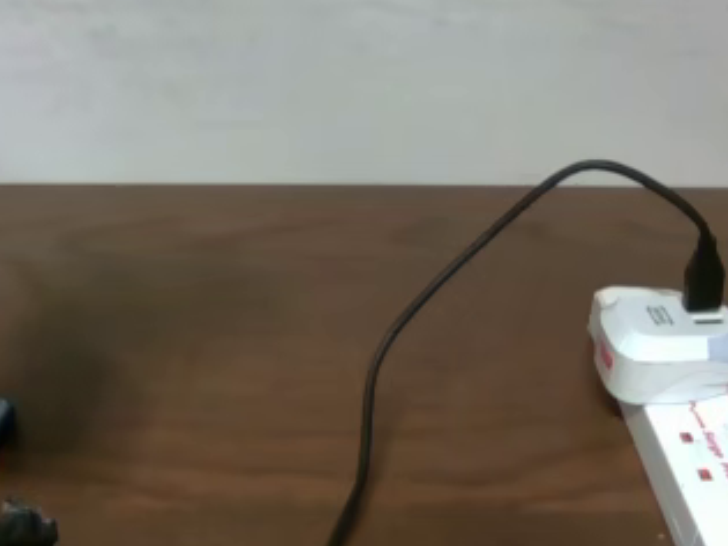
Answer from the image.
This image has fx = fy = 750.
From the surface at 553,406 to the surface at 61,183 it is 45.2 cm.
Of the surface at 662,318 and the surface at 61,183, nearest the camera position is the surface at 662,318.
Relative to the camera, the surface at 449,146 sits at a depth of 59.4 cm.
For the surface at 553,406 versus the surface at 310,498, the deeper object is the surface at 553,406.
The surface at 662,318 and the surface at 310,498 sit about 17.5 cm from each other.
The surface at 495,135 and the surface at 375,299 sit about 20.1 cm from each other.
